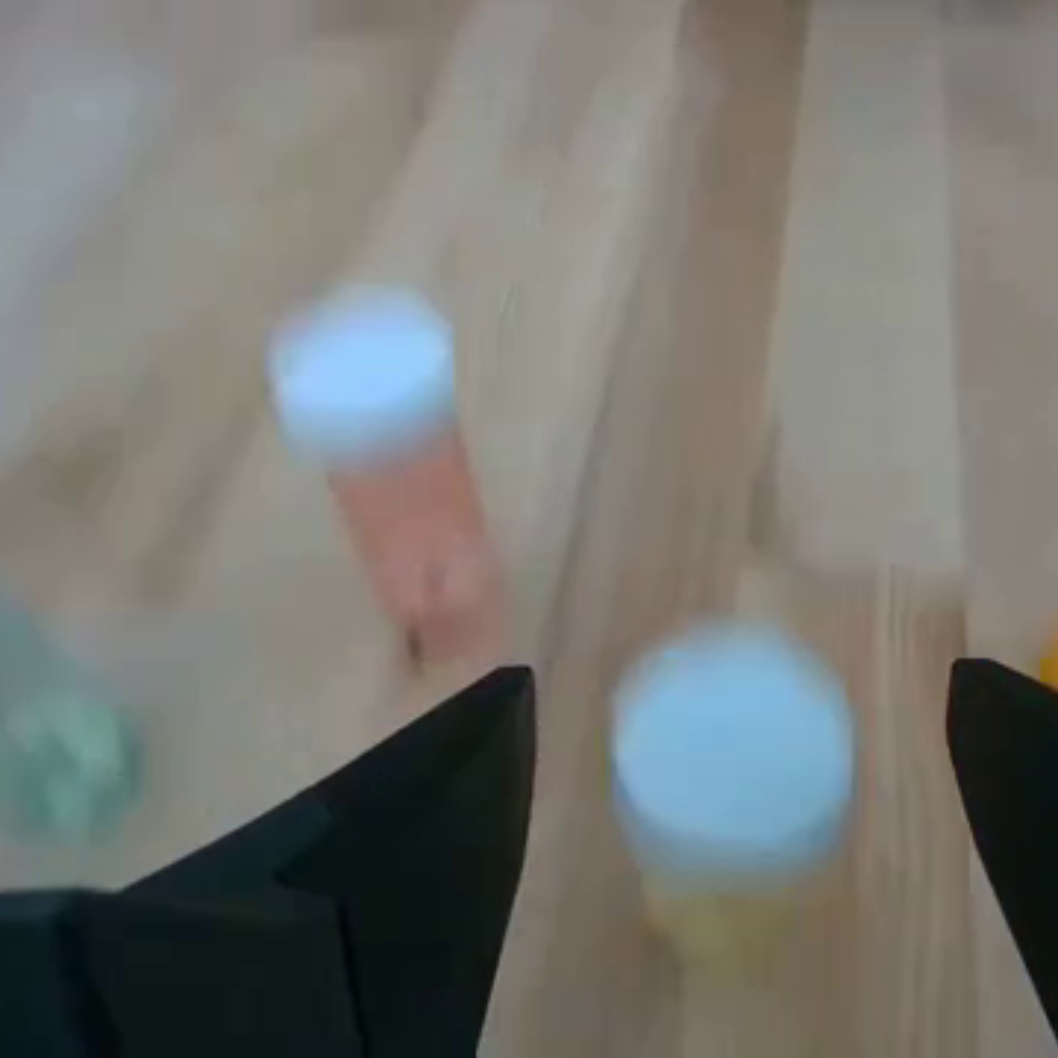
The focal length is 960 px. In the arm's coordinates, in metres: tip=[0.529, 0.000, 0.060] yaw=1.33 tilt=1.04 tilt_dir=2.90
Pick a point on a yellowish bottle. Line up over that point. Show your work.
Yellowish bottle: pixel (727, 771)
Where the gripper would land: (737, 705)
Offset right in the picture ≈ -0.002 m
Offset up in the picture ≈ -0.010 m
Picture right, in the arm's axes = (cos(yaw), sin(yaw)) = (cos(1.33), sin(1.33)) = (0.238, 0.971)
Picture up, in the arm's axes = (-sin(yaw), cos(yaw)) = (-0.971, 0.238)
Move = offset right · picture right + offset up · picture up = -0.002 · (0.238, 0.971) + (-0.010) · (-0.971, 0.238) = (0.009, -0.004) m
Target = tip + move = (0.529, 0.000) + (0.009, -0.004) = (0.538, -0.004) m
Length of the move = √(0.009² + (-0.004)²) = 0.010 m
Lined up before the move (within 0.02 m)? 0.010 < 0.02, so yes
